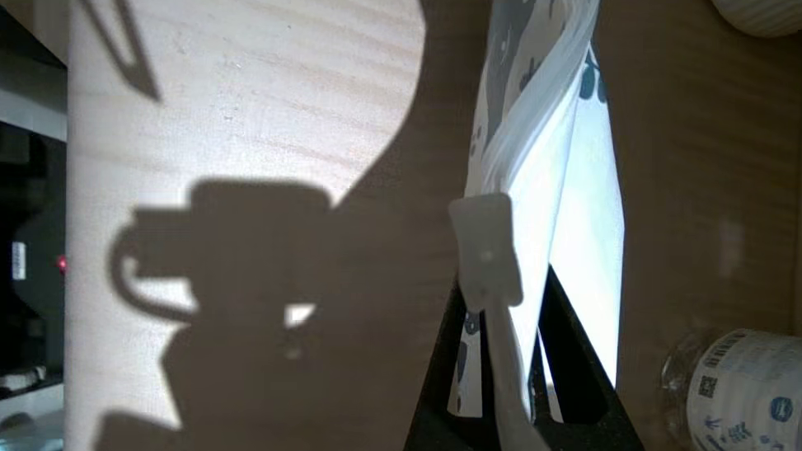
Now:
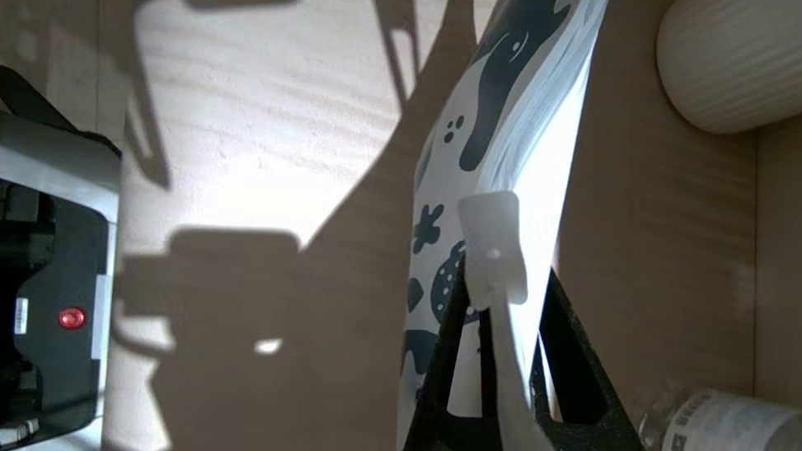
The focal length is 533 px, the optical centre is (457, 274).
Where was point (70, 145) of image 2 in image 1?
[57, 81]
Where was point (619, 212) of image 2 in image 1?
[644, 128]
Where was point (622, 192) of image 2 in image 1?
[648, 105]
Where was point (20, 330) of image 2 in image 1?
[18, 275]
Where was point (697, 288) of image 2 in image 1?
[730, 217]
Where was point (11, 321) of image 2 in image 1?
[8, 267]
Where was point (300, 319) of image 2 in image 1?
[276, 243]
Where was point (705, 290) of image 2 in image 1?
[738, 219]
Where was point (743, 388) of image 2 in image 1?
[777, 329]
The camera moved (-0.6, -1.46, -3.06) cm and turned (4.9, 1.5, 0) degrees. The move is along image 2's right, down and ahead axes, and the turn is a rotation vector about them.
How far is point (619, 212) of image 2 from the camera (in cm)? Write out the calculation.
Same point in image 1: (644, 128)
Lens distortion: small
Without the rotation = (644, 128) rotated by (-4.9, -1.5, 0) degrees = (625, 177)
Disparity in y = 177 − 212 = -35 px
Pixels from centre = 177 − 274 = -97 px
Depth = (focal length × move down − pixels from centre × move ahead) ÷ disparity = (533 × (-1.46) − (-97) × (-3.06)) ÷ (-35) = (-778.18 − 296.82) ÷ (-35) = -1075 ÷ (-35) = 30.7 cm
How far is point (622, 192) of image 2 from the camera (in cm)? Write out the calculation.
Same point in image 1: (648, 105)
Lens distortion: small
Without the rotation = (648, 105) rotated by (-4.9, -1.5, 0) degrees = (628, 155)
Disparity in y = 155 − 192 = -37 px
Pixels from centre = 155 − 274 = -119 px
Depth = (focal length × move down − pixels from centre × move ahead) ÷ disparity = (533 × (-1.46) − (-119) × (-3.06)) ÷ (-37) = (-778.18 − 364.14) ÷ (-37) = -1142.32 ÷ (-37) = 30.9 cm
